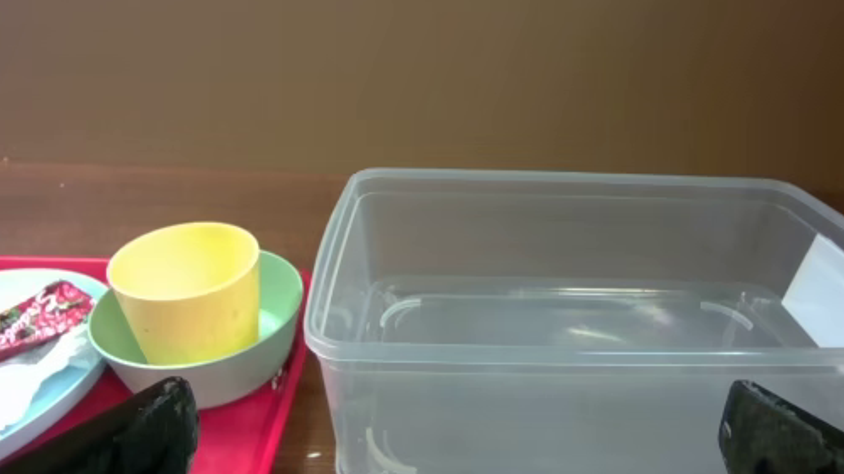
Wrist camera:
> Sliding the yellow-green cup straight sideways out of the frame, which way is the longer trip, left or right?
right
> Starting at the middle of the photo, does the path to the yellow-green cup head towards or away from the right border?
away from
